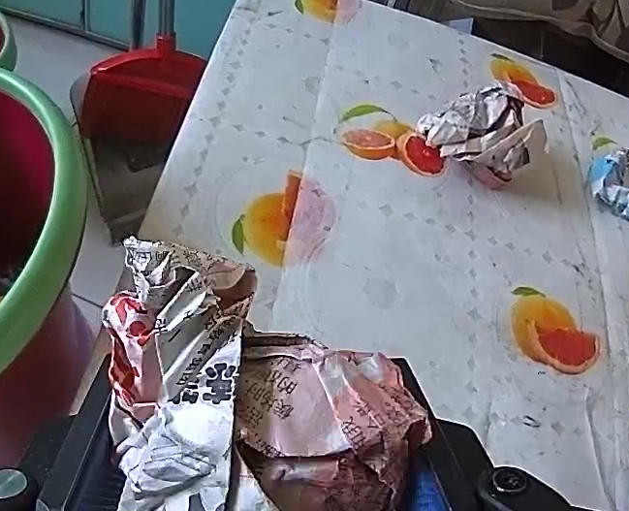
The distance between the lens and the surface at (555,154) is 18.4 in.
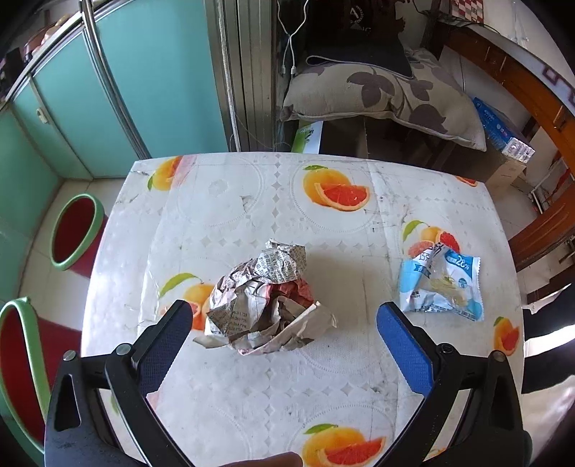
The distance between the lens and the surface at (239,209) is 8.3 in.
